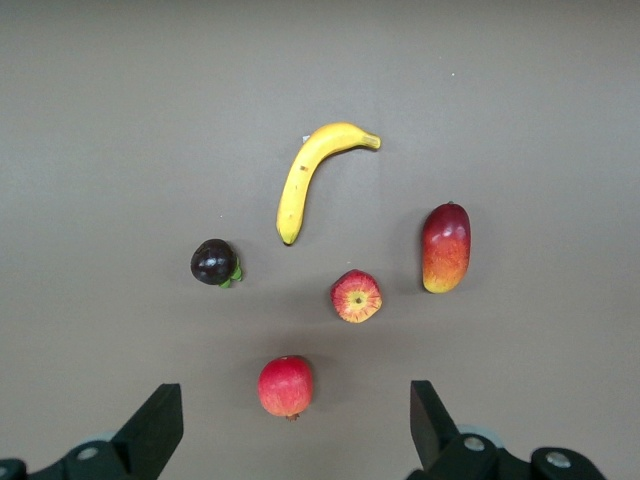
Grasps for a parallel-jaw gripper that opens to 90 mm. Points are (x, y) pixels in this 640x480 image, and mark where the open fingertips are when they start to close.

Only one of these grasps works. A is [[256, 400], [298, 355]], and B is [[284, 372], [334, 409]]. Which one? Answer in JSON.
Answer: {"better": "A", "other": "finger_hits_object"}

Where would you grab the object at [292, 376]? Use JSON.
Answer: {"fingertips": [[254, 377], [317, 392]]}

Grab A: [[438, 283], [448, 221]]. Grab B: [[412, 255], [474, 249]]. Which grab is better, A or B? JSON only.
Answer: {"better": "B", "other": "too_narrow"}

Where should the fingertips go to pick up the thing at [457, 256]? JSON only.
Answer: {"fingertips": [[413, 249], [474, 246]]}

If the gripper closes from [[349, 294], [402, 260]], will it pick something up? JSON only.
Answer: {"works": false, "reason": "finger_hits_object"}

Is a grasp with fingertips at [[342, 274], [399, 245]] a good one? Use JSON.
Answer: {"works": false, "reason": "finger_hits_object"}

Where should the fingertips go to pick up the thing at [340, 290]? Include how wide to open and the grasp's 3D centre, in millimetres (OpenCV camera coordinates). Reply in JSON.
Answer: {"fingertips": [[325, 302], [385, 285]], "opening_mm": 85, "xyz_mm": [43, 67, 524]}

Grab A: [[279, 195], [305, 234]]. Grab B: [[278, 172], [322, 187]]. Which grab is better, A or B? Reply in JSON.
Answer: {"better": "B", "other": "off_balance"}

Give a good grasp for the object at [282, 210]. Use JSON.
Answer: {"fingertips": [[291, 153], [321, 181]]}

